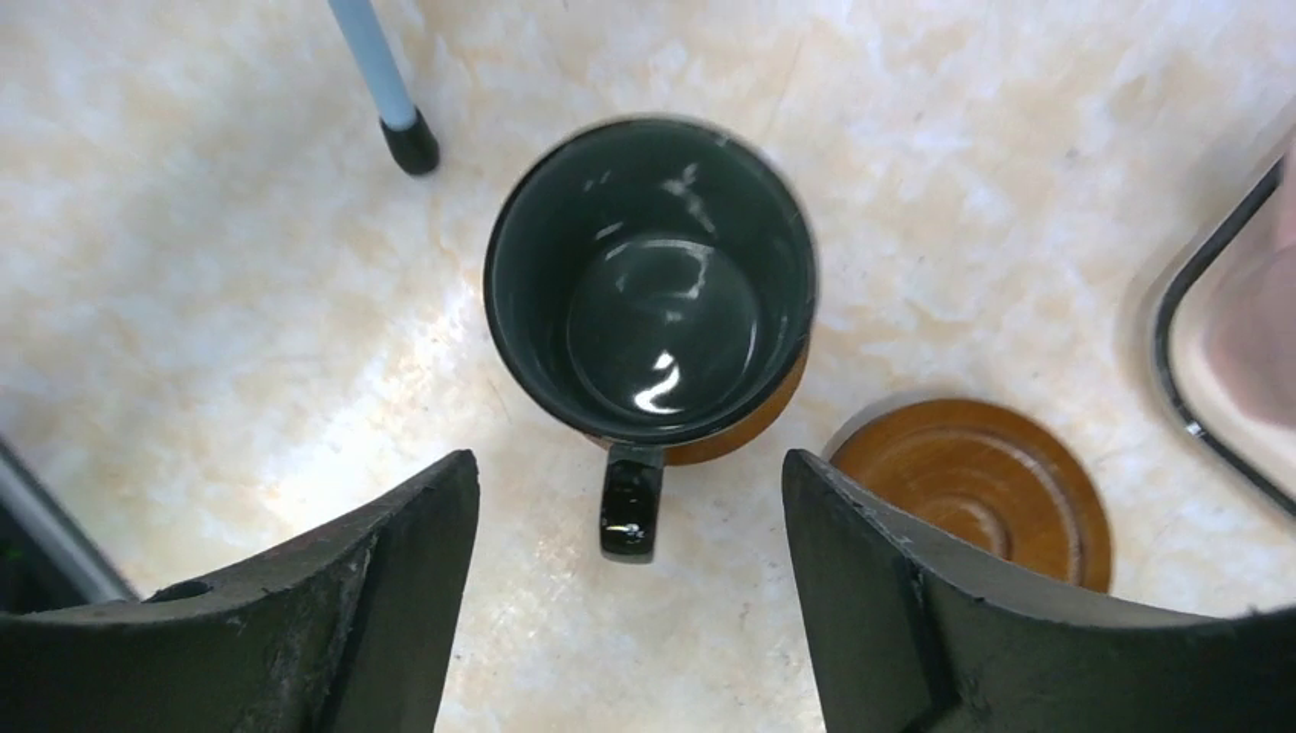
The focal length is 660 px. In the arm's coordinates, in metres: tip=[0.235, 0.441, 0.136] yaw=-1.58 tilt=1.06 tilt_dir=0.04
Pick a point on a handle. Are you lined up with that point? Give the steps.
Handle: pixel (631, 480)
Going straight down, the gripper lands at: (640, 467)
Error right in the picture ~ -0.003 m
Error up in the picture ~ -0.004 m
Picture right, in the arm's axes = (cos(yaw), sin(yaw)) = (cos(-1.58), sin(-1.58)) = (-0.009, -1.000)
Picture up, in the arm's axes = (-sin(yaw), cos(yaw)) = (1.000, -0.009)
Move = error right * picture right + error up * picture up = -0.003 * (-0.009, -1.000) + (-0.004) * (1.000, -0.009) = (-0.004, 0.003) m
Target = tip + move = (0.235, 0.441) + (-0.004, 0.003) = (0.231, 0.444) m
Length of the move = sqrt((-0.004)**2 + 0.003**2) = 0.005 m
Lined up (within 0.02 m)? 0.005 < 0.02, so yes
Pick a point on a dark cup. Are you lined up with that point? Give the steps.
Dark cup: pixel (654, 275)
Going straight down, the gripper lands at: (640, 467)
Error right in the picture ~ -0.001 m
Error up in the picture ~ 0.077 m
Picture right, in the arm's axes = (cos(yaw), sin(yaw)) = (cos(-1.58), sin(-1.58)) = (-0.009, -1.000)
Picture up, in the arm's axes = (-sin(yaw), cos(yaw)) = (1.000, -0.009)
Move = error right * picture right + error up * picture up = -0.001 * (-0.009, -1.000) + 0.077 * (1.000, -0.009) = (0.077, 0.000) m
Target = tip + move = (0.235, 0.441) + (0.077, 0.000) = (0.312, 0.441) m
Length of the move = sqrt(0.077**2 + 0.000**2) = 0.077 m
Lined up (within 0.02 m)? 0.077 >= 0.02, so no
